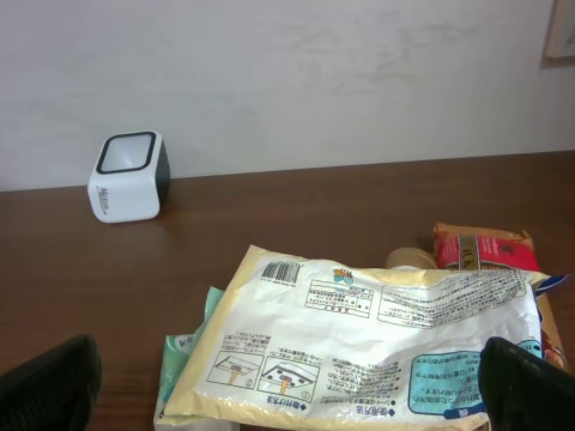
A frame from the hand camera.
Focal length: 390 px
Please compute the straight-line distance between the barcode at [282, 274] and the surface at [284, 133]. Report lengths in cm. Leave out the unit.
37.3
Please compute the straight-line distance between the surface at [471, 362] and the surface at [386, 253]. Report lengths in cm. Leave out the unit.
23.6
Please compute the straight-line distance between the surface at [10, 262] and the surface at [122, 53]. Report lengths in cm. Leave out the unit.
31.7
